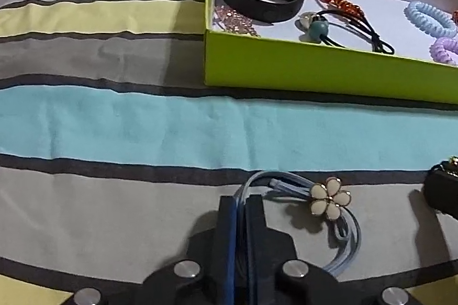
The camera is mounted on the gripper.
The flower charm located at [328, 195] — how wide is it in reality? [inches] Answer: around 0.6 in
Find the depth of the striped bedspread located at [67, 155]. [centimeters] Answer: around 13.4 cm
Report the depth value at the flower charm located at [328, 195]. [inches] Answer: around 4.8 in
